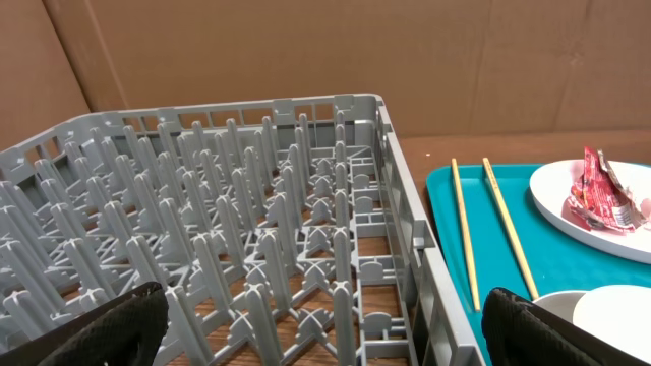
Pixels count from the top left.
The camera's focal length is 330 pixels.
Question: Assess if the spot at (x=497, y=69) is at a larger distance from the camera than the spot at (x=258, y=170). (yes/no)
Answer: Yes.

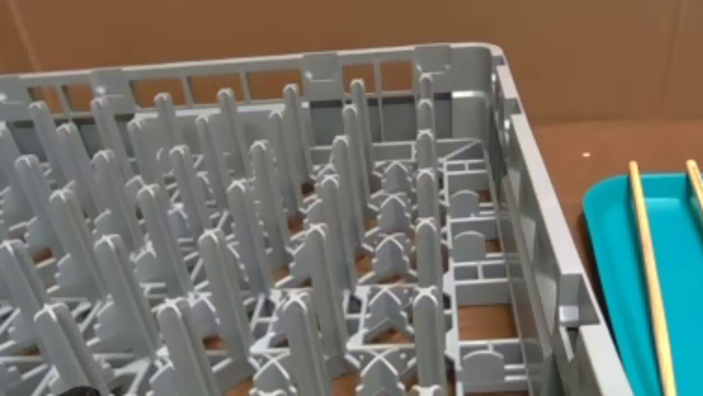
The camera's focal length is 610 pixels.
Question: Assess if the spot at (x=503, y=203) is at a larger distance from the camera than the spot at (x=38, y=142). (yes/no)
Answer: No.

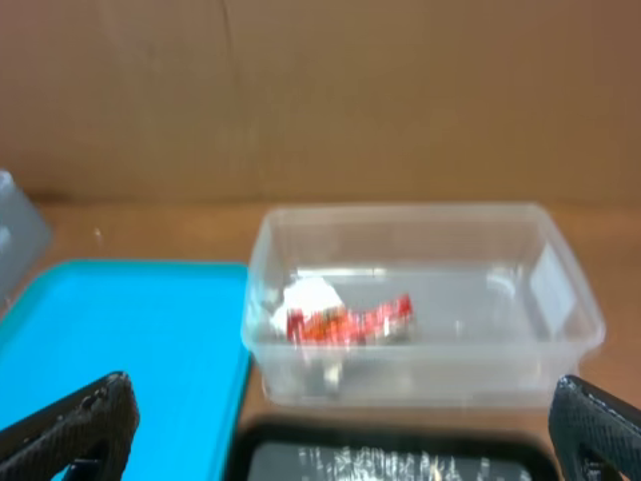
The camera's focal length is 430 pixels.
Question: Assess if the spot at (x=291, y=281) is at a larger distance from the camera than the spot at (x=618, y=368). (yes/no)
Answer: Yes.

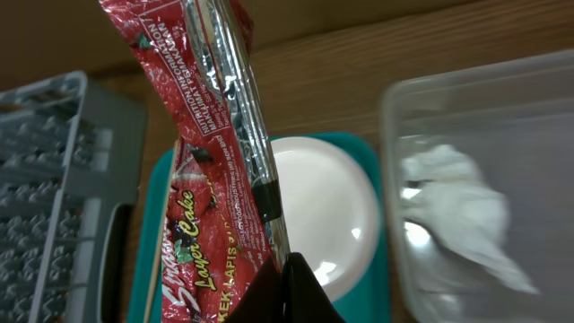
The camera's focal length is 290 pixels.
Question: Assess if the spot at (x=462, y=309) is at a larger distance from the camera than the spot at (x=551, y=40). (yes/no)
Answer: No.

